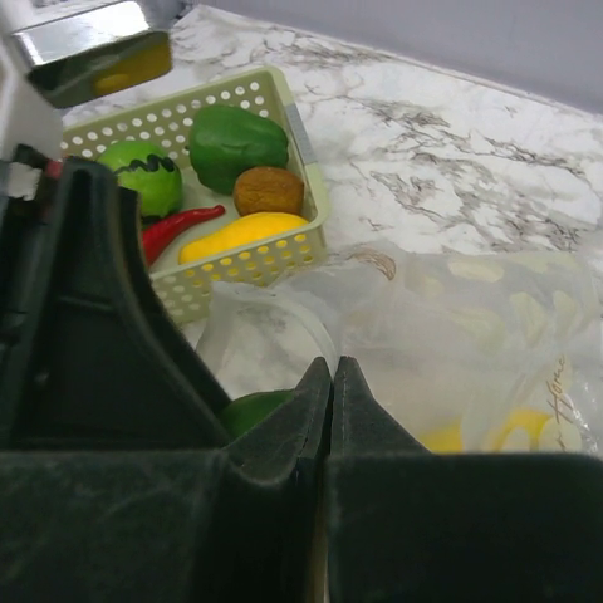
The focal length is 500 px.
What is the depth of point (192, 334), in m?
0.43
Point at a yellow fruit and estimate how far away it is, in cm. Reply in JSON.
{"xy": [255, 226], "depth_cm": 40.6}
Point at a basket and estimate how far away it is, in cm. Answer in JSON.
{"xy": [260, 91], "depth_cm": 47.7}
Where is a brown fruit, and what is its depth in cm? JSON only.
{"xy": [263, 189], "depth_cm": 44.2}
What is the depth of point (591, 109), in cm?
50.3
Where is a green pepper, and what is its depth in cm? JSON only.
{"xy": [233, 141], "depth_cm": 44.8}
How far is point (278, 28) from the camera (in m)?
0.64
